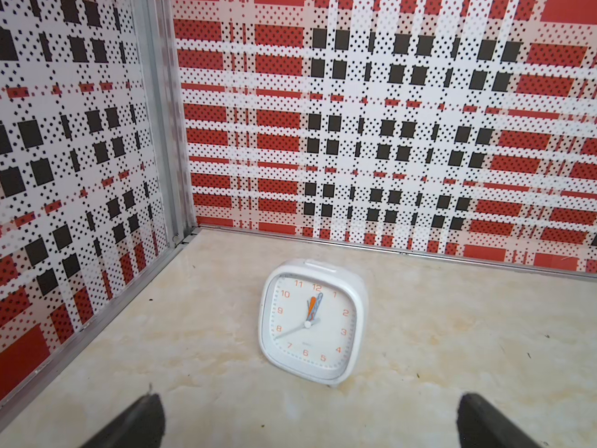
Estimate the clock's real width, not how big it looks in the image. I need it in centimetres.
9.1
